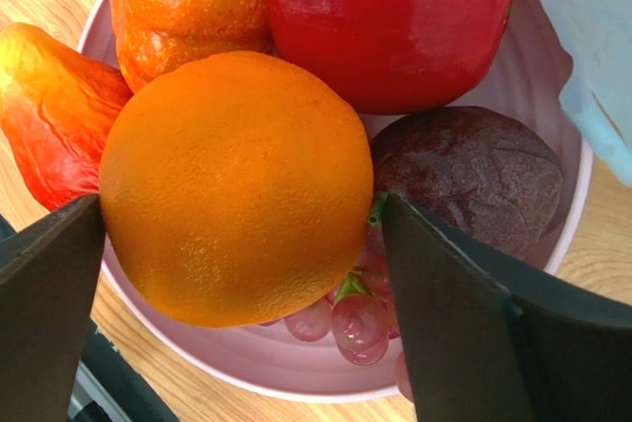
Operator: The orange at (235, 173): how wide? Round it.
Robot: 7cm
Operator: Checking: how far is the orange at (235, 173) from my camera right now?
[A] 7cm
[B] 12cm
[C] 20cm
[D] 34cm
Robot: B
Operator: Report the depth value at the pink plate at (284, 368).
[A] 21cm
[B] 41cm
Robot: A
